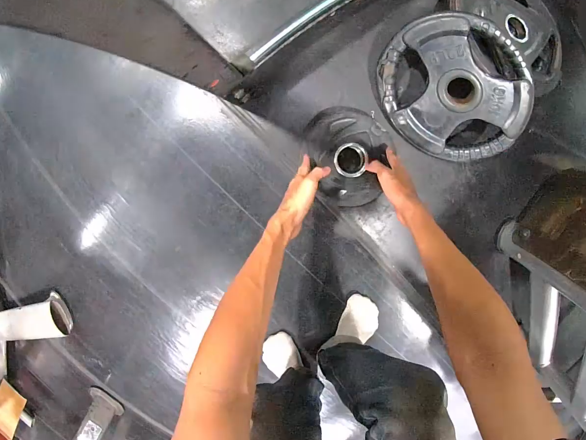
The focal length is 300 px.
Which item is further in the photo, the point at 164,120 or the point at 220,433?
the point at 164,120

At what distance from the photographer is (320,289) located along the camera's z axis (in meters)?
0.690

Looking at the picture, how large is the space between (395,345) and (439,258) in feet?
1.713

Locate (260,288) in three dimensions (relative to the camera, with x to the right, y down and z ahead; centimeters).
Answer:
(-3.7, 7.5, 32.9)

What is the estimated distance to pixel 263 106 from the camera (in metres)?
0.585

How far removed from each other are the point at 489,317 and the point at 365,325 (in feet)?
1.606

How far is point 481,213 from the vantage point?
635mm

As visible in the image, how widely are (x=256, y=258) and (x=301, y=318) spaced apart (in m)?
0.409

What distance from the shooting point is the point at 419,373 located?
0.369 meters

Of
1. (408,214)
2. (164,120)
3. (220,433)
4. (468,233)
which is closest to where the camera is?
(220,433)

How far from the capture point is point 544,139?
0.569 m

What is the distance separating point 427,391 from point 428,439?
0.226 feet

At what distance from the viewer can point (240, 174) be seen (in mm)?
633

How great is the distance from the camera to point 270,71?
0.563 metres

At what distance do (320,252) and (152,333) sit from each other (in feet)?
1.778

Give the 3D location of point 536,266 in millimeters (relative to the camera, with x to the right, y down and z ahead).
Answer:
(525, 85, 494)

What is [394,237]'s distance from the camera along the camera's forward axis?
26.14 inches

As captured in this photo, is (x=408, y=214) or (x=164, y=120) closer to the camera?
(x=408, y=214)

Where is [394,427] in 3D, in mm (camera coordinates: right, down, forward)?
(122, 259, 298)

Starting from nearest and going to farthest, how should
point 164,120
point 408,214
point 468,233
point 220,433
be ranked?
point 220,433 < point 408,214 < point 164,120 < point 468,233

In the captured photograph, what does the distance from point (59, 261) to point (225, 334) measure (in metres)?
0.760

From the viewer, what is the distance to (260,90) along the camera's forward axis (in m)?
0.573
